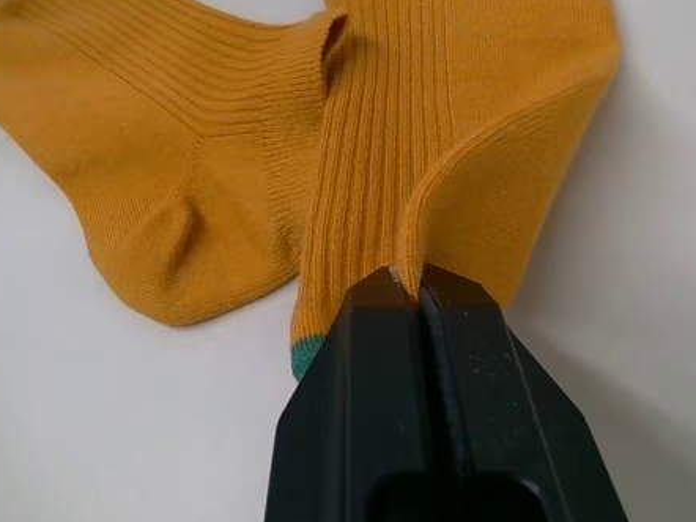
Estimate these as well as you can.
Input: Hey, which is nearer the camera, the surface at [347, 208] or the surface at [103, 190]?
1) the surface at [347, 208]
2) the surface at [103, 190]
Output: 1
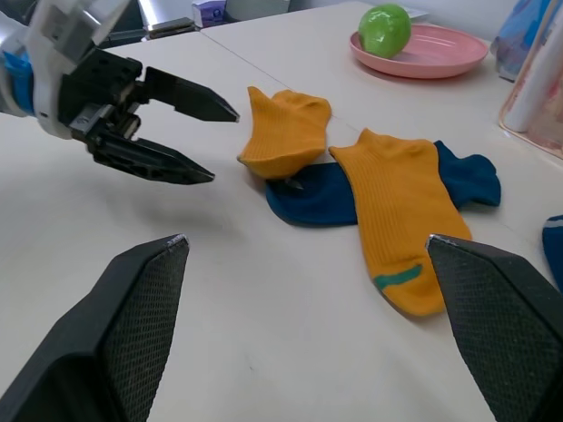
Input: Hey, which is nearer the camera, the surface at [132, 304] or the surface at [330, 231]?
1) the surface at [330, 231]
2) the surface at [132, 304]
Output: 2
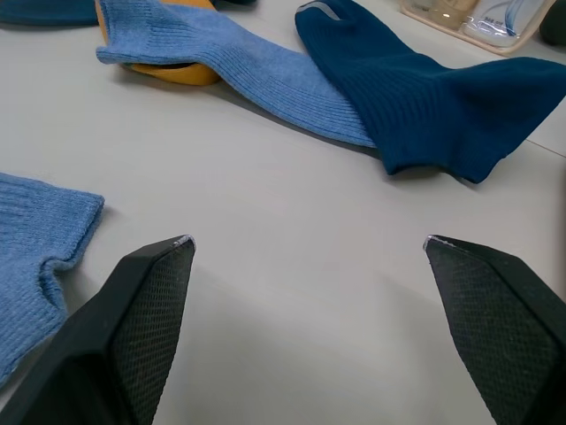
Input: Hey, which is nearer the camera, the surface at [128, 320] or the surface at [391, 316]?
1) the surface at [128, 320]
2) the surface at [391, 316]
Output: 1
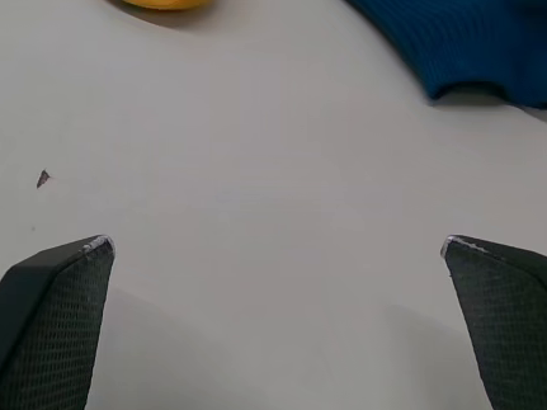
Input: Hey, which is nearer the camera, the surface at [423, 70] or the surface at [18, 356]?
1) the surface at [423, 70]
2) the surface at [18, 356]
Output: 2
